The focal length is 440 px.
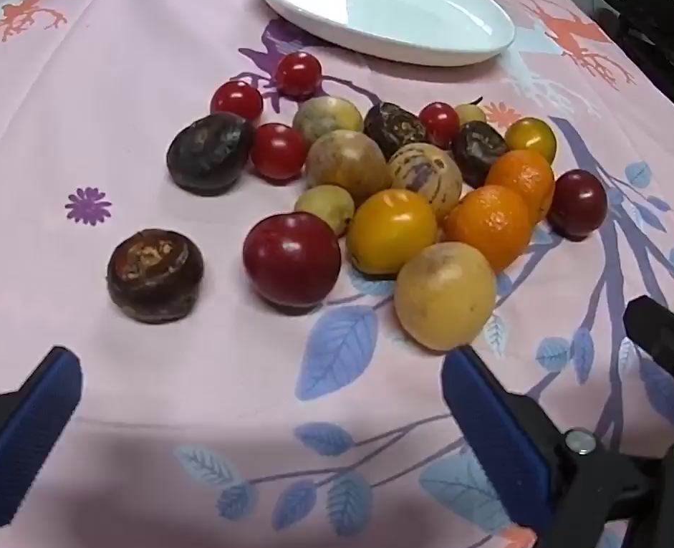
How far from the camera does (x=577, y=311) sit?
22.2 cm

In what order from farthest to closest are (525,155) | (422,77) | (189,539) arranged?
1. (422,77)
2. (525,155)
3. (189,539)

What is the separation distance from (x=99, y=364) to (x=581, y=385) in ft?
0.74

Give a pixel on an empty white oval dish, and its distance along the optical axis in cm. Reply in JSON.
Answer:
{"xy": [384, 4], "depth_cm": 38.2}

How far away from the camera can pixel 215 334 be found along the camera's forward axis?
0.583 feet

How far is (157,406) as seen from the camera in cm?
15.5

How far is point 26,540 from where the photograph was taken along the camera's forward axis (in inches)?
4.34

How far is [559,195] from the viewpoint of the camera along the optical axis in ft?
0.79

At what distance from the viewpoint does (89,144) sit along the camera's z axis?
218 millimetres

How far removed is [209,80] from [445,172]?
0.17 m

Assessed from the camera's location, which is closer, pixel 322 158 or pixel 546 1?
pixel 322 158

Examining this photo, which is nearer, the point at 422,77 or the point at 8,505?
the point at 8,505

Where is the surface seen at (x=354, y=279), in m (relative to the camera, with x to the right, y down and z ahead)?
(0.008, 0.002, 0.208)

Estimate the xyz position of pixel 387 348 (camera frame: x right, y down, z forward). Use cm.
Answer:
(2.2, 3.3, 19.1)

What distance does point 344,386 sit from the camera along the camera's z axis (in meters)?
0.18

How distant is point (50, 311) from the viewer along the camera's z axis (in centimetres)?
16.3

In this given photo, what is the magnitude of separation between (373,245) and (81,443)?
146mm

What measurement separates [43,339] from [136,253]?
2.27 inches
